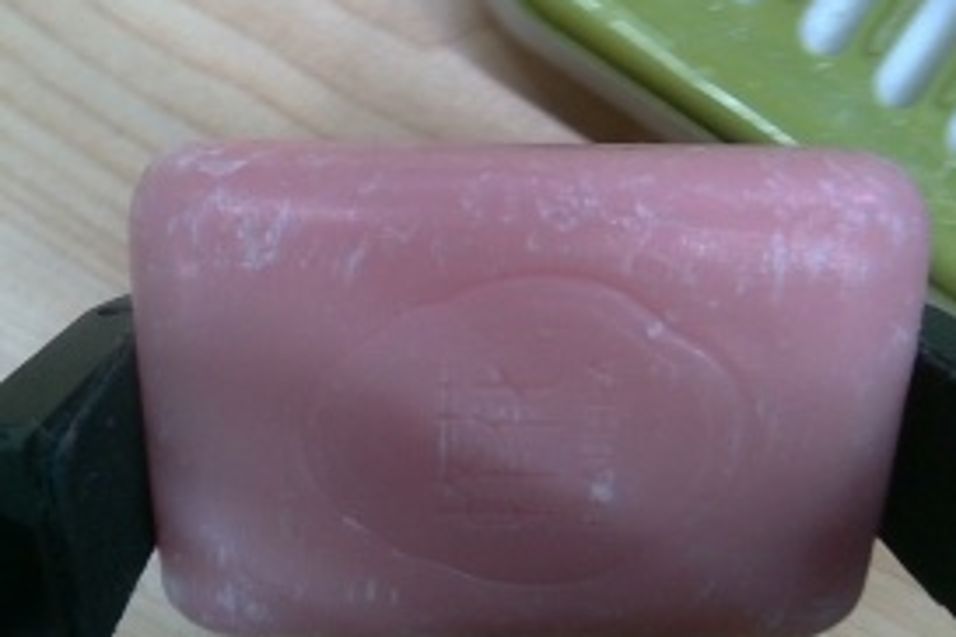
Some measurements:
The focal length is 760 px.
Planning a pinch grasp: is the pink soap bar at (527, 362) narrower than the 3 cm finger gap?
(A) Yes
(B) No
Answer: (B) No
